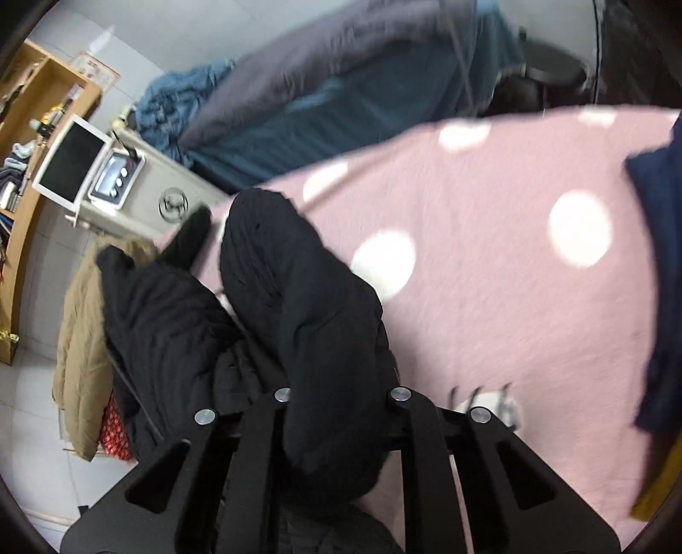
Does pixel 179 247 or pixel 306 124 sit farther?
pixel 306 124

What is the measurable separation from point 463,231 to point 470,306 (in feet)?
0.223

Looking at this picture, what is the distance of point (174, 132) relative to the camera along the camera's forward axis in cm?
109.9

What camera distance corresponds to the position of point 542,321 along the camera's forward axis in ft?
0.513

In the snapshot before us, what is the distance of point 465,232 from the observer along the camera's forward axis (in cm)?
21.3

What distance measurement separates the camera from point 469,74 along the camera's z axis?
0.448 m

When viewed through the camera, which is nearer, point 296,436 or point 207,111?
point 296,436

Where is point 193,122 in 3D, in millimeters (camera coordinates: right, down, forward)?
(-774, -831, 1066)

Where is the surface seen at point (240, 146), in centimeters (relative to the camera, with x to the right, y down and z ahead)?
(-45.3, -60.6, 104.4)

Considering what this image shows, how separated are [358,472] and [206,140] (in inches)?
54.67

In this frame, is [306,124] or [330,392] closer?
[330,392]

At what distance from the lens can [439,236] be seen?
225 millimetres

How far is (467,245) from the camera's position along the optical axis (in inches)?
8.21

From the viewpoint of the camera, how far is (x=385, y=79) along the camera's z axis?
0.528 metres

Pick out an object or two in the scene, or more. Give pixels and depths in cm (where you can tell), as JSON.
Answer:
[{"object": "black jacket", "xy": [298, 298]}, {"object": "blue-grey duvet", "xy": [341, 85], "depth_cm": 58.8}, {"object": "navy garment", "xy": [660, 255]}]

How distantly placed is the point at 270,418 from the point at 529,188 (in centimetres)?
26.7

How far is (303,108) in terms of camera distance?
72.4 centimetres

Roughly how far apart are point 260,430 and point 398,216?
0.761ft
